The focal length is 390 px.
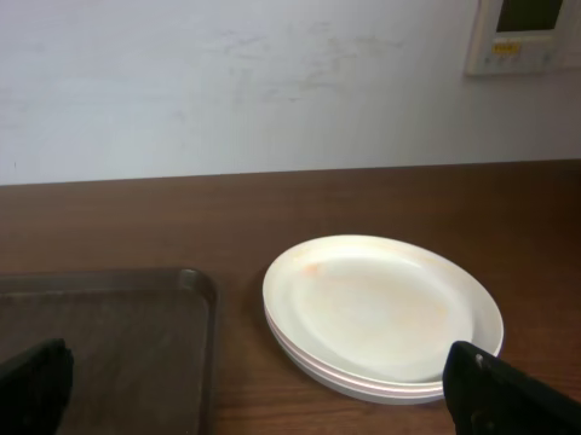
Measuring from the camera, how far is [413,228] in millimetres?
485

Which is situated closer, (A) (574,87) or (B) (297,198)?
(B) (297,198)

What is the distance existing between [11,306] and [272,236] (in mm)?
276

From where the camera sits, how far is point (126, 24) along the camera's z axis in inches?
19.68

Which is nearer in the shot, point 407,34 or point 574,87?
point 407,34

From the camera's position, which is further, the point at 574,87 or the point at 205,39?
the point at 574,87

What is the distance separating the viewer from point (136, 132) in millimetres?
570

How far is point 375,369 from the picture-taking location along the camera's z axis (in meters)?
0.299

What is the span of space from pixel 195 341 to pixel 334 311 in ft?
0.404

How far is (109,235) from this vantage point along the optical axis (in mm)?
461

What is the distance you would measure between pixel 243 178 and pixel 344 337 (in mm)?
345

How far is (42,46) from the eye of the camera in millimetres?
497

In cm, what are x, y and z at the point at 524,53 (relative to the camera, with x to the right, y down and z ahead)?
(33.6, -23.7, 59.3)

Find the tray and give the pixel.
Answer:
(40, 335)

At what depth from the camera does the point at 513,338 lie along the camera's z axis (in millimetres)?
335

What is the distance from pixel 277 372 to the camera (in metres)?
0.296

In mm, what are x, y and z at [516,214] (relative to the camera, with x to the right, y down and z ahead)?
(285, -4, 522)

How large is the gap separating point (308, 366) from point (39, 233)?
379mm
